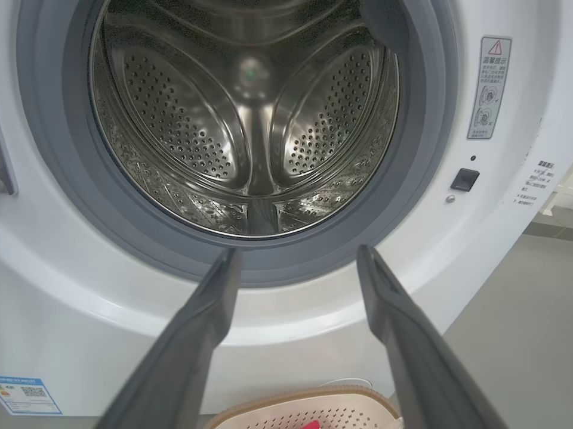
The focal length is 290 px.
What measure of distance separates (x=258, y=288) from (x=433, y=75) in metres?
0.296

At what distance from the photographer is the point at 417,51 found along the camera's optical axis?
24.6cm

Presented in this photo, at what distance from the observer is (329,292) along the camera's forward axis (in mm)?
382

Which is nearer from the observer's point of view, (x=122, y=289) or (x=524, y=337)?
(x=122, y=289)

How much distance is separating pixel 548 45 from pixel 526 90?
0.037 m

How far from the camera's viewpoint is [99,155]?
297mm

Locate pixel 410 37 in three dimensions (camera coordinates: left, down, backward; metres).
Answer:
(-0.106, -0.151, -0.246)

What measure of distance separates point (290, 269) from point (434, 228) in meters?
0.181

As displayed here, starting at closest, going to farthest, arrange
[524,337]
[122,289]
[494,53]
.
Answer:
[494,53]
[122,289]
[524,337]

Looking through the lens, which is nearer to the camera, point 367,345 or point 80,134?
point 80,134

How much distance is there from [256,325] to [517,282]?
121.7cm

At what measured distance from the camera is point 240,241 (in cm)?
36.7

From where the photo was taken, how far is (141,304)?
1.199 ft

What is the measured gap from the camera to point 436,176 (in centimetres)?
30.5

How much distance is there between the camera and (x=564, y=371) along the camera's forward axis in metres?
0.771

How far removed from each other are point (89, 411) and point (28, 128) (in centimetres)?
46.3

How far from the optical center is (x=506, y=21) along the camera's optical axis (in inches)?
8.96

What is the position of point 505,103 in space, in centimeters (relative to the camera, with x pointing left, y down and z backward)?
(-20.5, -10.5, -26.3)

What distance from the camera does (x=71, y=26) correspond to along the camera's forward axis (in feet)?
0.770

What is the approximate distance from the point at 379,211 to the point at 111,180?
28.8 cm

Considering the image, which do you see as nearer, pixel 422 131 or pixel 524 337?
pixel 422 131

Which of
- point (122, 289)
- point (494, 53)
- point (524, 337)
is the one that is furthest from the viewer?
point (524, 337)

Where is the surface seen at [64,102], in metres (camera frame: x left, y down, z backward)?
(0.193, -0.098, -0.260)
